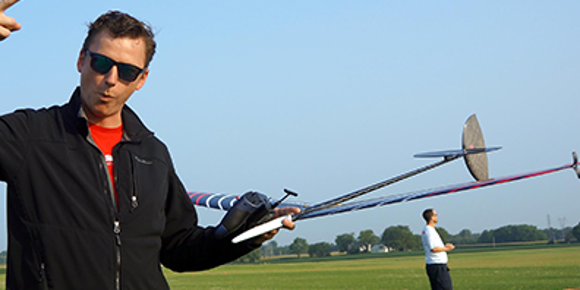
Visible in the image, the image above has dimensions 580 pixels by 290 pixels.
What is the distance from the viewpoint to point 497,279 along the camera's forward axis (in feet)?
95.7

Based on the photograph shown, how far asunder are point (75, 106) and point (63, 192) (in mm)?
448

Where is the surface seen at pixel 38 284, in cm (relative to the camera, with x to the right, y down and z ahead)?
(-97, 54, 243)

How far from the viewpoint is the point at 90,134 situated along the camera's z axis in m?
2.77

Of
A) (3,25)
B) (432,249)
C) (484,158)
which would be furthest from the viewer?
(432,249)

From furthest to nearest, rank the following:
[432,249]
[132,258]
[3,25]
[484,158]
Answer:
[432,249]
[484,158]
[132,258]
[3,25]

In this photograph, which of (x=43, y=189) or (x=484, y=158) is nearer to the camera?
(x=43, y=189)

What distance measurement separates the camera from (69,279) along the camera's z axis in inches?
96.9

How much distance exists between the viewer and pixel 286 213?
3.03 metres

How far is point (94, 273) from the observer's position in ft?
8.23

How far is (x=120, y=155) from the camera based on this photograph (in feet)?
9.24

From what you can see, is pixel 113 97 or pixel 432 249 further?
pixel 432 249

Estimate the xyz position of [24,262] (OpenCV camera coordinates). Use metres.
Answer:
(-1.04, 0.46, 2.46)

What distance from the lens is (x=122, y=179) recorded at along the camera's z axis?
108 inches

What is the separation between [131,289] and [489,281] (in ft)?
87.7

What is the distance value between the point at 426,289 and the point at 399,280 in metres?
7.16

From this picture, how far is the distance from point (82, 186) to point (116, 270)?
371 millimetres

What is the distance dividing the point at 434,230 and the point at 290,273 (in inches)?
1421

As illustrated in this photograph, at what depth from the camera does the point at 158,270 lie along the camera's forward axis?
2806 mm

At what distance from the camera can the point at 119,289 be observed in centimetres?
257

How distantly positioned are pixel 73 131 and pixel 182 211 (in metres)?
0.74

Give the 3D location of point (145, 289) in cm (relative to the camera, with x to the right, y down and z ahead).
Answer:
(-61, 61, 267)
